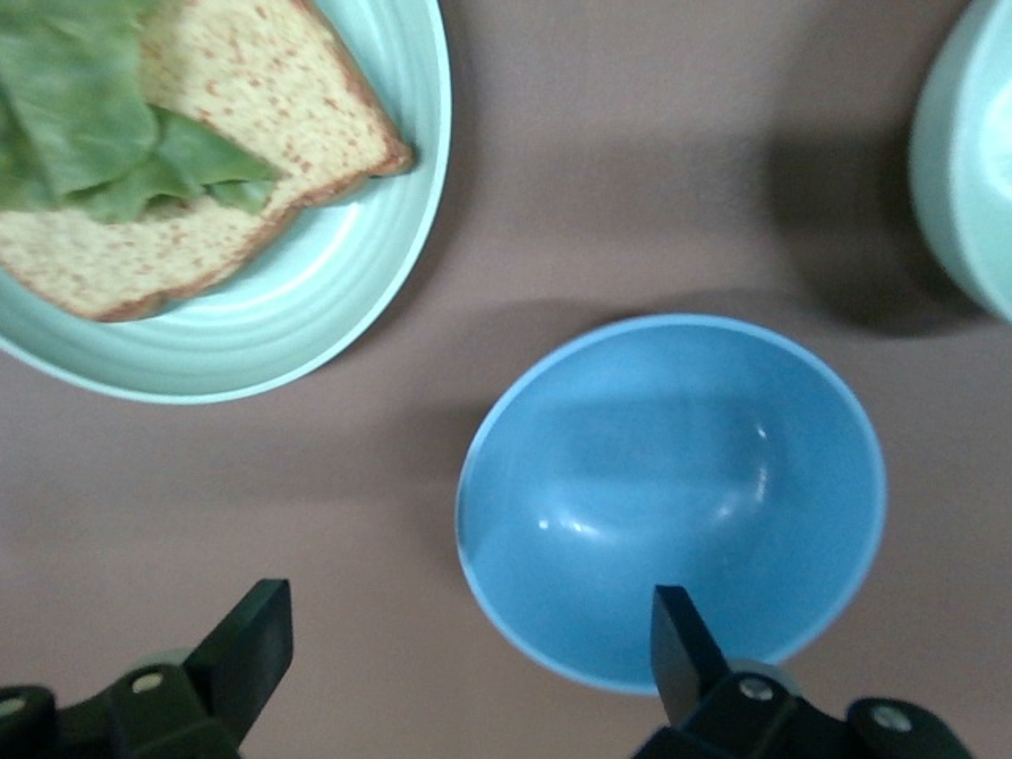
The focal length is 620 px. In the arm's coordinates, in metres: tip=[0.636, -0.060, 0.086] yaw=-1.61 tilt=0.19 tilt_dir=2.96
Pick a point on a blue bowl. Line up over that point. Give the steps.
Blue bowl: pixel (672, 500)
Going straight down, the gripper lands at: (483, 538)
Offset right in the image ≈ 0.071 m
Offset up in the image ≈ -0.005 m (measured in the arm's xy plane; from this camera angle, the point appears above the landing spot)
Image right, in the arm's axes = (cos(yaw), sin(yaw)) = (cos(-1.61), sin(-1.61)) = (-0.039, -0.999)
Image up, in the arm's axes = (-sin(yaw), cos(yaw)) = (0.999, -0.039)
Move = offset right · image right + offset up · image up = 0.071 · (-0.039, -0.999) + (-0.005) · (0.999, -0.039) = (-0.008, -0.071) m
Goal = tip + move = (0.636, -0.060) + (-0.008, -0.071) = (0.628, -0.131) m
Distance to move = √((-0.008)² + (-0.071)²) = 0.071 m
Lined up already (within 0.02 m)? 0.071 ≥ 0.02, so no
